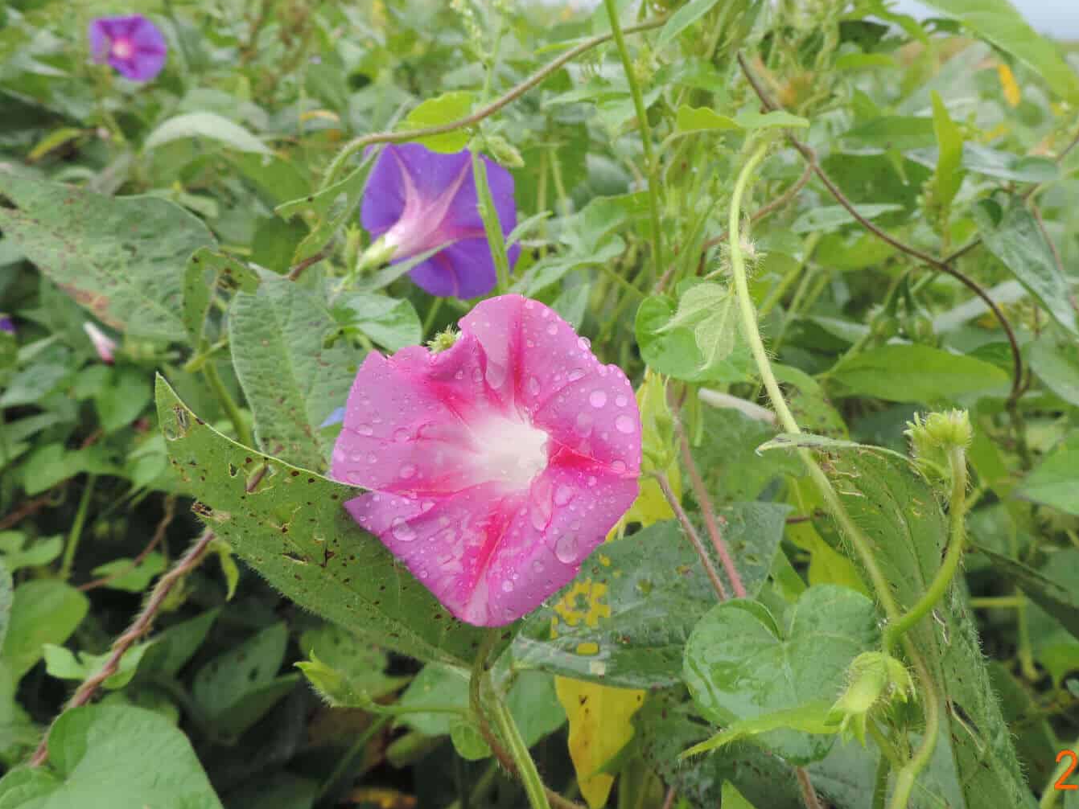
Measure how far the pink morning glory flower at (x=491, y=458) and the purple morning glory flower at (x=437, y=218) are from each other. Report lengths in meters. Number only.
0.111
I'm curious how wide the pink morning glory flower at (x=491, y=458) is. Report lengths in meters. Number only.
0.046
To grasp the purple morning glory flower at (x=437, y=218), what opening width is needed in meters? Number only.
0.044
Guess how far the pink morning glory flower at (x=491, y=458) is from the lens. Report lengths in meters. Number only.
0.182
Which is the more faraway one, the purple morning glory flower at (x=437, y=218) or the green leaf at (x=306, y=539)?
purple morning glory flower
